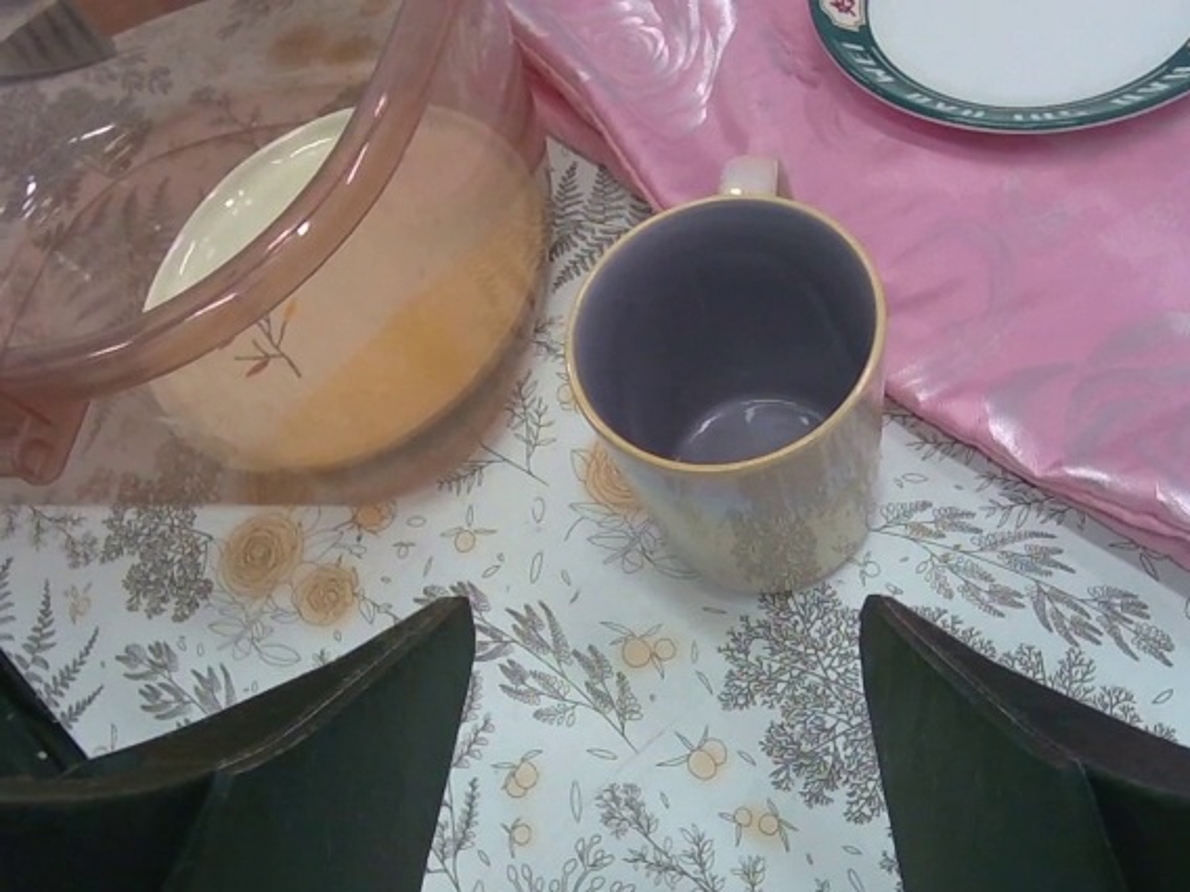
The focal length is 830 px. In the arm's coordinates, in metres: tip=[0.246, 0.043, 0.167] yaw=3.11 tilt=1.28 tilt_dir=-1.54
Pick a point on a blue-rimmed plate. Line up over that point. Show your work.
Blue-rimmed plate: pixel (971, 63)
Where the gripper would land: (753, 737)
Error right in the picture ≈ 0.110 m
Error up in the picture ≈ 0.287 m
Picture right, in the arm's axes = (cos(yaw), sin(yaw)) = (cos(3.11), sin(3.11)) = (-1.000, 0.032)
Picture up, in the arm's axes = (-sin(yaw), cos(yaw)) = (-0.032, -1.000)
Move = error right × picture right + error up × picture up = 0.110 × (-1.000, 0.032) + 0.287 × (-0.032, -1.000) = (-0.119, -0.283) m
Target = tip + move = (0.246, 0.043) + (-0.119, -0.283) = (0.127, -0.240) m
Distance to move = √((-0.119)² + (-0.283)²) = 0.307 m
Lined up before the move (within 0.02 m)? 0.307 ≥ 0.02, so no
